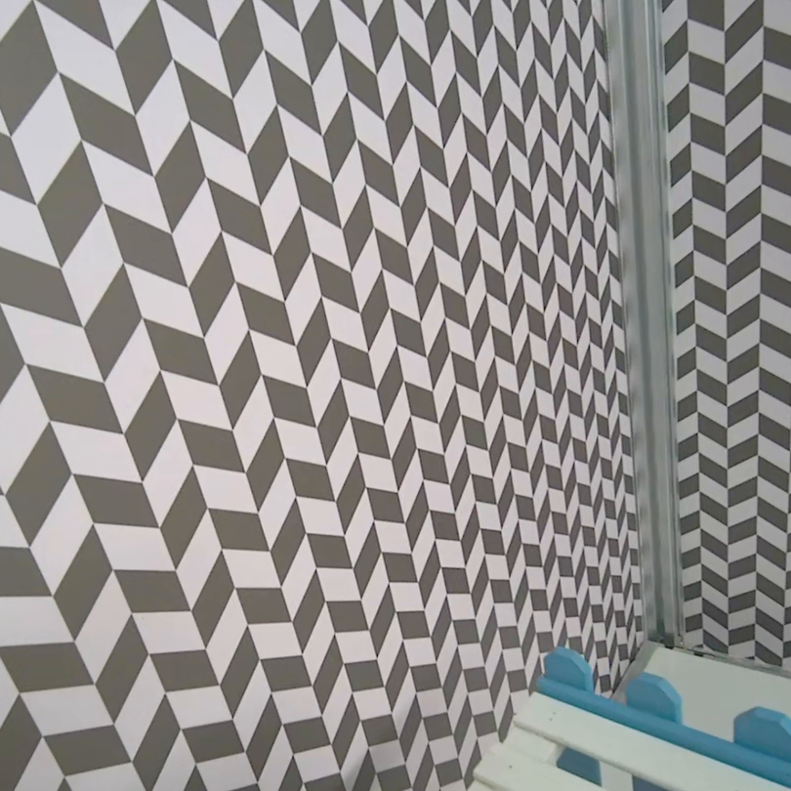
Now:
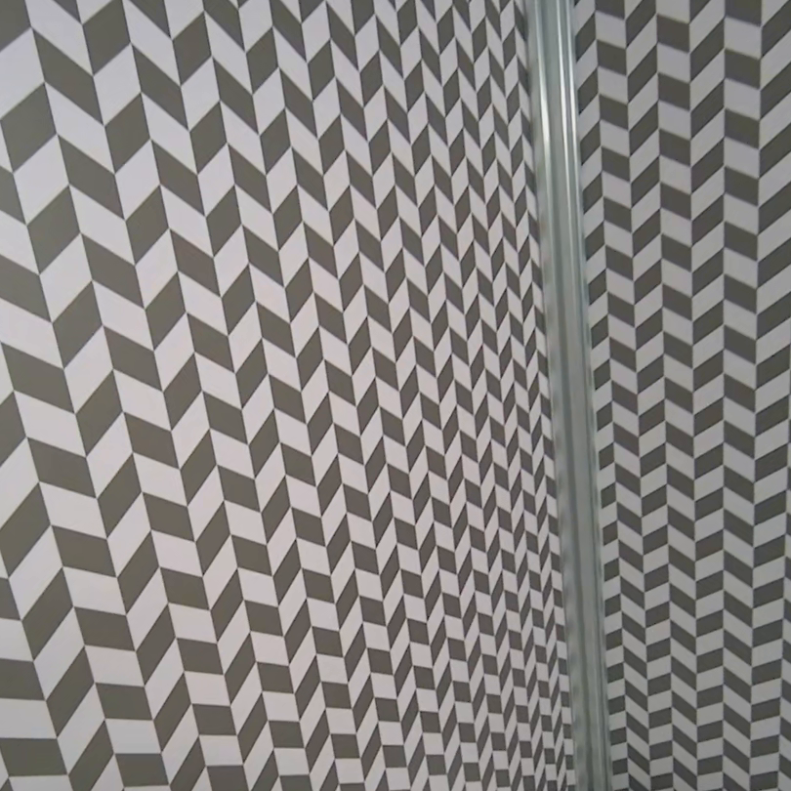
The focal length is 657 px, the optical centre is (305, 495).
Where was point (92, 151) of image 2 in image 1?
out of view
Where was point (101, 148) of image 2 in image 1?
out of view
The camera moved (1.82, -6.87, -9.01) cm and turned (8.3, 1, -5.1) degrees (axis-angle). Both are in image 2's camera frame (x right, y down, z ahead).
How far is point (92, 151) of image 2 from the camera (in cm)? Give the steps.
In image 1: out of view, so can't triangulate
Depth by eye ≈ 31.2 cm
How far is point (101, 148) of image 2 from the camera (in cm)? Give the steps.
In image 1: out of view, so can't triangulate
Depth by eye ≈ 31.5 cm
